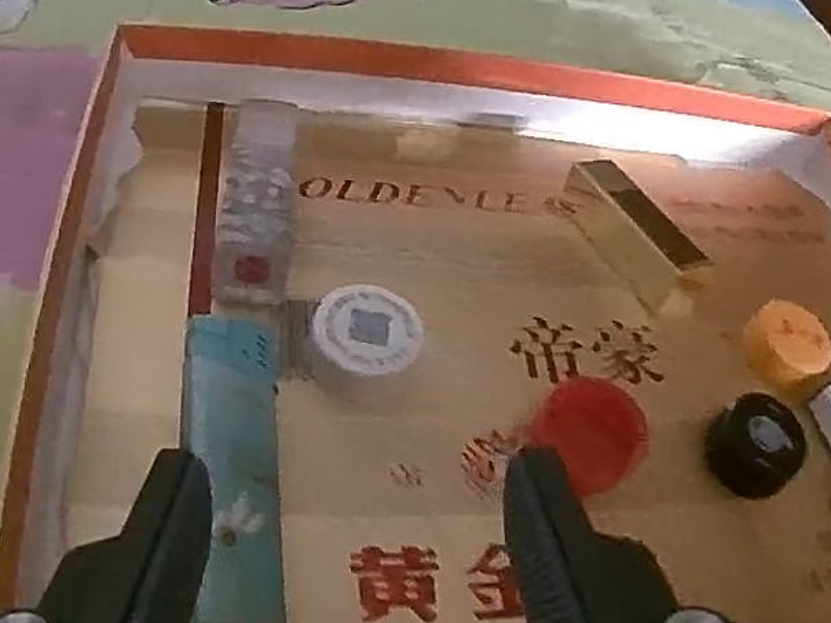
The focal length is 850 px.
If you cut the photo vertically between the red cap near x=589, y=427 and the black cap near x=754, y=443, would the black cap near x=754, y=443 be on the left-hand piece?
no
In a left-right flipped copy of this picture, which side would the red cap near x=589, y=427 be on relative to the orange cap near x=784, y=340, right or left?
right
